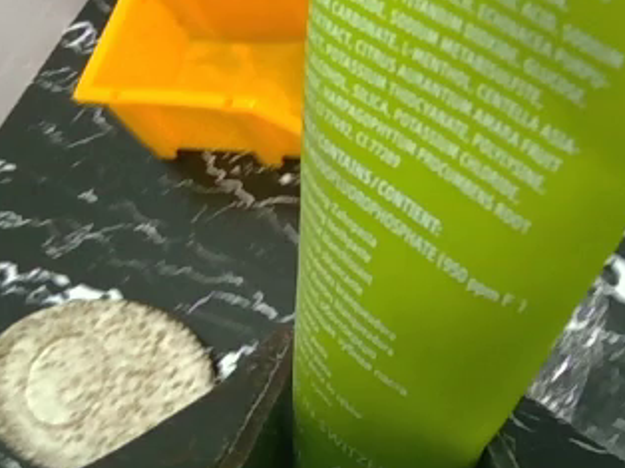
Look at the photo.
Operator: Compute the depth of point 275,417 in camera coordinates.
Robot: 11.1 centimeters
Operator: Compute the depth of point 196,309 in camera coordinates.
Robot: 52.7 centimeters
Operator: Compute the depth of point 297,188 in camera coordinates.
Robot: 53.9 centimeters
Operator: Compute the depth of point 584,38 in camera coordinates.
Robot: 5.5 centimeters
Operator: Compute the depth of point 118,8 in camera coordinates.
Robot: 56.8 centimeters
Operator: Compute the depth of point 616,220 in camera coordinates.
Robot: 6.6 centimeters
